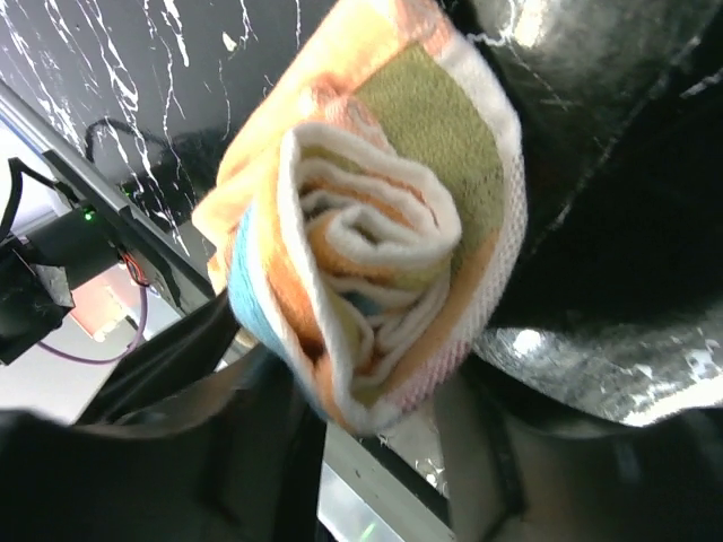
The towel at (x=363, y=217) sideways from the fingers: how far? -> Right by 0.1 centimeters.
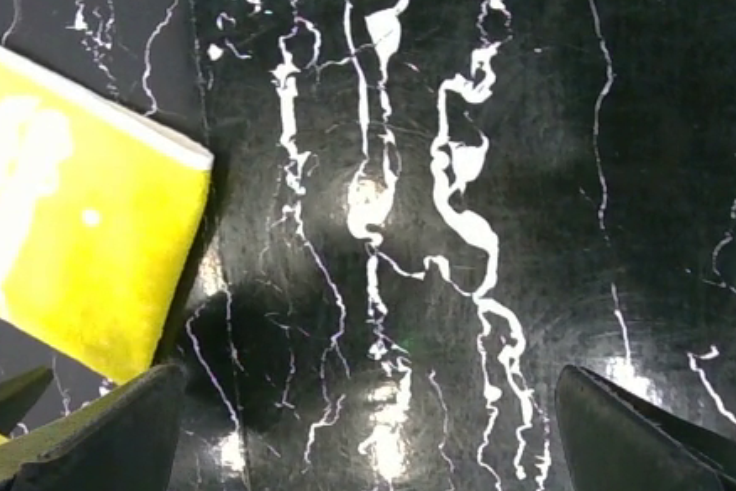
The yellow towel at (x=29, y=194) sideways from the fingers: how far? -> Left by 17.1 centimeters.
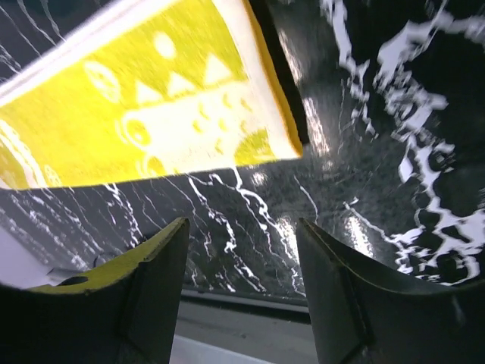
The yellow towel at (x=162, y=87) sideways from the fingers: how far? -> Left by 5.6 centimeters.
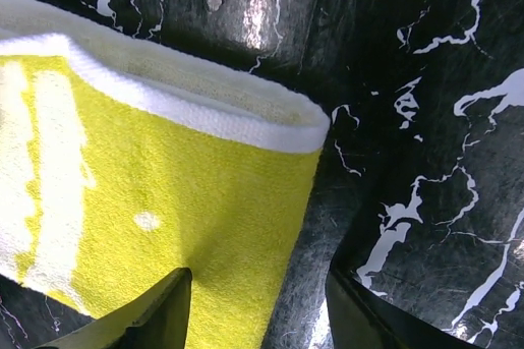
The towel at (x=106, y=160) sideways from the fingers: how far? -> Left by 5.2 centimeters.
